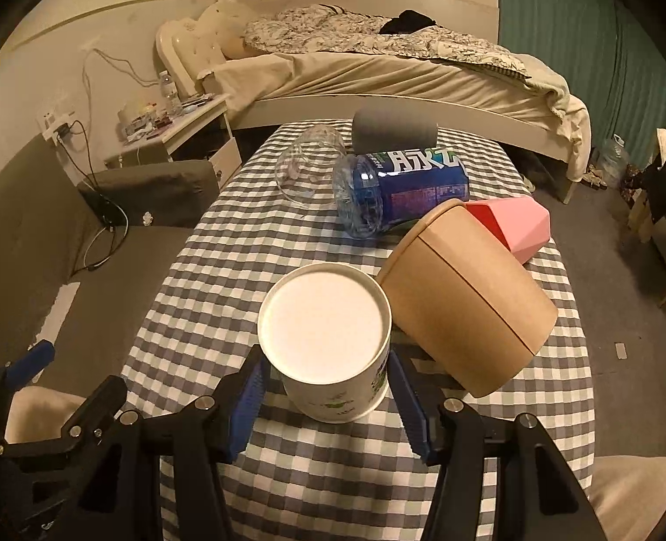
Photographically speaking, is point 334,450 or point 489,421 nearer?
point 489,421

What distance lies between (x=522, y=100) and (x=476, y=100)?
233 mm

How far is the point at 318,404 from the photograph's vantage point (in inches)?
4.31

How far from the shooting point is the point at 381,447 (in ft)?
0.438

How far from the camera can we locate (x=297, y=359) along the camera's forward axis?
94mm

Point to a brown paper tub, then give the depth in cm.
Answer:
(464, 294), 11.4 cm

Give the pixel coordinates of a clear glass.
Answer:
(307,163)

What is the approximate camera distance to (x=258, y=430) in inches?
5.64

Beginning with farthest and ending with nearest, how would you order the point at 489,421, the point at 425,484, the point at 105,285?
the point at 105,285 > the point at 425,484 > the point at 489,421

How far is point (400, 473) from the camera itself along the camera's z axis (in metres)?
0.122

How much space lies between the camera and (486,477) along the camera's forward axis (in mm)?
110

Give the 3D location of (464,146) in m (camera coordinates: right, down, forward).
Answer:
(0.207, -0.198, 0.355)

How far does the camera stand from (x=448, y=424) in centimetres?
6.6

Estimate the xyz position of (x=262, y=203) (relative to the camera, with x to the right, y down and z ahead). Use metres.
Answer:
(-0.077, -0.074, 0.283)

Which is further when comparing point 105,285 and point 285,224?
point 105,285

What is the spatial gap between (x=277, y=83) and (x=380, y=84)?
0.454 m

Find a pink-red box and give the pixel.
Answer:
(517, 225)

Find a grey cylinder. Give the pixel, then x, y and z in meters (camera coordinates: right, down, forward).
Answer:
(395, 129), at (0.070, -0.161, 0.271)

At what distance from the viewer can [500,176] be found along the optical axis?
30.3 centimetres

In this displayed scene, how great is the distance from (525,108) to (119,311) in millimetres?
1606

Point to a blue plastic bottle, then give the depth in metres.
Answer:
(403, 190), 0.194 metres

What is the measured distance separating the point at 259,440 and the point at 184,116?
1.074 m

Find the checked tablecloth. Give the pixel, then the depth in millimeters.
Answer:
(242, 260), 233 millimeters
